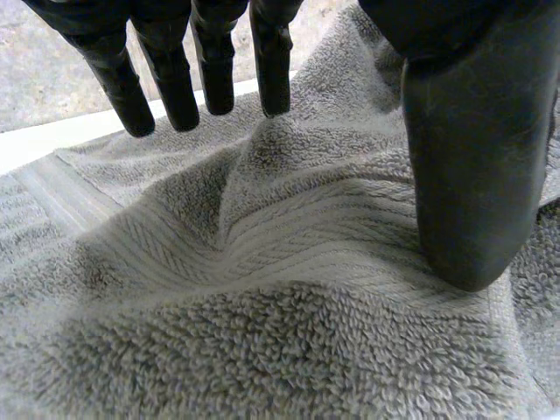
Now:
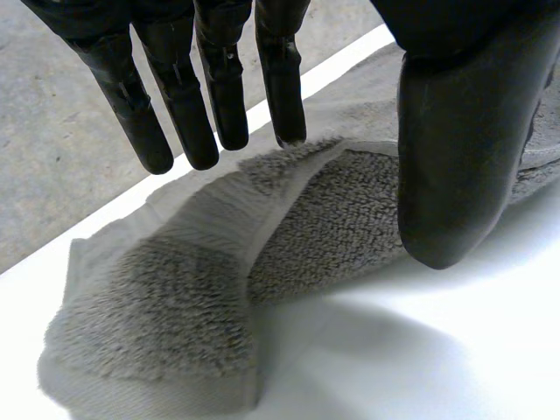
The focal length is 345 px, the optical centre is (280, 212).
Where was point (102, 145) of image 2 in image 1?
[41, 67]
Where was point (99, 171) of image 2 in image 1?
[29, 93]
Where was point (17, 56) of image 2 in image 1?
out of view
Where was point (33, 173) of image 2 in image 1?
out of view
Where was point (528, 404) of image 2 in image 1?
out of view
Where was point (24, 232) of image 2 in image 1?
out of view
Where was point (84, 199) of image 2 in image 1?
[3, 114]
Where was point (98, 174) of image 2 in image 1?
[27, 95]
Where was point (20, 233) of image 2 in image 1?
out of view
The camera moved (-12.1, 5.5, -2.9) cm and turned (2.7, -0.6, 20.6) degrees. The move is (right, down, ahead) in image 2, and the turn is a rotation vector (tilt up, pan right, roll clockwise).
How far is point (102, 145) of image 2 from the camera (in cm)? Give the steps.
In image 1: (41, 67)
Lens distortion: small
With the camera's turn undone = (41, 67) rotated by (-2.7, 0.6, -20.6) degrees = (17, 177)
Parallax in x = 17 − 102 = -85 px
Pixels from centre = 17 − 280 = -263 px
Depth = (focal length × move right − pixels from centre × move ahead) / parallax = (345 × (-12.1) − (-263) × (-2.9)) / (-85) = (-4174.5 − 762.7) / (-85) = -4937.2 / (-85) = 58.1 cm
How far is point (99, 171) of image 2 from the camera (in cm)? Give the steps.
In image 1: (29, 93)
Lens distortion: small
With the camera's turn undone = (29, 93) rotated by (-2.7, 0.6, -20.6) degrees = (14, 204)
Parallax in x = 14 − 99 = -85 px
Pixels from centre = 14 − 280 = -266 px
Depth = (focal length × move right − pixels from centre × move ahead) / parallax = (345 × (-12.1) − (-266) × (-2.9)) / (-85) = (-4174.5 − 771.4) / (-85) = -4945.9 / (-85) = 58.2 cm
